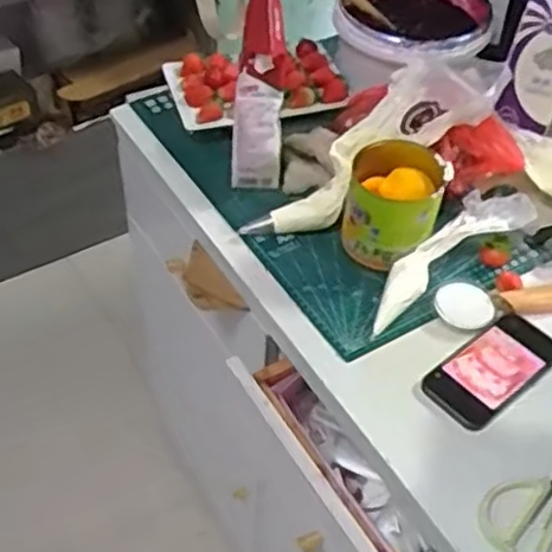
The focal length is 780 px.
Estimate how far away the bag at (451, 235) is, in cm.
85.6
